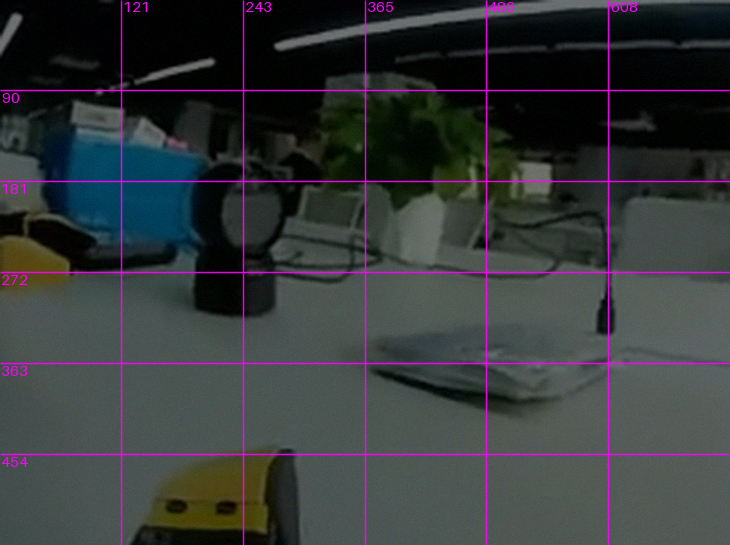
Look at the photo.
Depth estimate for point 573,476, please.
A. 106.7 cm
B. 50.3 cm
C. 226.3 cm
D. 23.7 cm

D. 23.7 cm

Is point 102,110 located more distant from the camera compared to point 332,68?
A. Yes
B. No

B. No

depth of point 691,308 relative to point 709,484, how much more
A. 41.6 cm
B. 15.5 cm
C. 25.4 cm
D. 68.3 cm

A. 41.6 cm

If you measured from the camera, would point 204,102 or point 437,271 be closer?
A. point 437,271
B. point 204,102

A. point 437,271

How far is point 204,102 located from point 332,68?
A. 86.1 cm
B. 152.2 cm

B. 152.2 cm

